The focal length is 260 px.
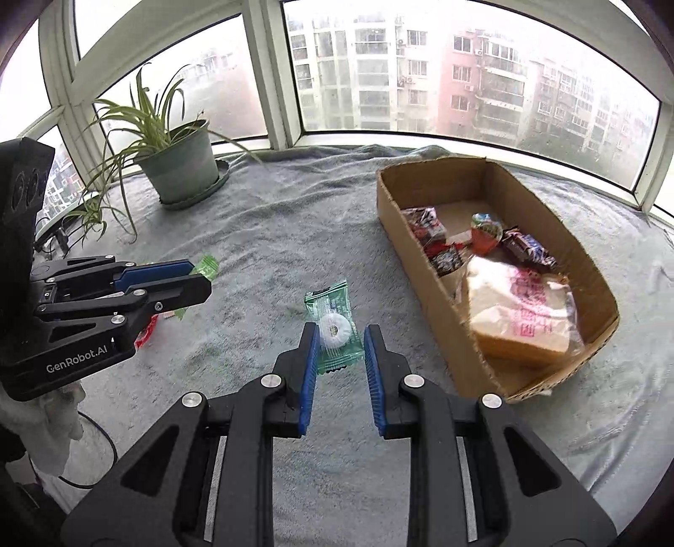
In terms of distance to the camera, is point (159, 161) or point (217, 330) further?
point (159, 161)

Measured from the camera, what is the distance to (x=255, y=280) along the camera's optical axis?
260 millimetres

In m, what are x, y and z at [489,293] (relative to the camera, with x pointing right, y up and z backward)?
(0.115, -0.021, -0.174)

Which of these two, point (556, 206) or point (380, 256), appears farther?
point (556, 206)

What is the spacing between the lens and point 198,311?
0.241 m

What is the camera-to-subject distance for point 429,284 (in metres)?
0.183

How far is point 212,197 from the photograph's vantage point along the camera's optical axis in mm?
385

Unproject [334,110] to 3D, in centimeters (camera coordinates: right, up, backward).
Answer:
(-0.6, 28.7, -41.9)

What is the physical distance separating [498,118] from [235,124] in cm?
52.3

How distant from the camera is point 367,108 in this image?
0.404m

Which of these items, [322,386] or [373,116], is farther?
[373,116]

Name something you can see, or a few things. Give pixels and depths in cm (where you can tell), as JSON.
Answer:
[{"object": "white ring candy", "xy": [335, 330]}, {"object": "bagged bread slice", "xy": [522, 316], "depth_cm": 15.3}, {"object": "cardboard box", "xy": [421, 269], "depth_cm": 19.3}]

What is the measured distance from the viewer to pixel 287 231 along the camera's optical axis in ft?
1.000

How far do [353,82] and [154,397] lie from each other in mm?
525

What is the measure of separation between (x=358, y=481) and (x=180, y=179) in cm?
44.4

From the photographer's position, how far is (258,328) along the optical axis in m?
0.223

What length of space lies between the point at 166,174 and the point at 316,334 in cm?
38.0

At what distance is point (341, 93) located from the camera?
1.280ft
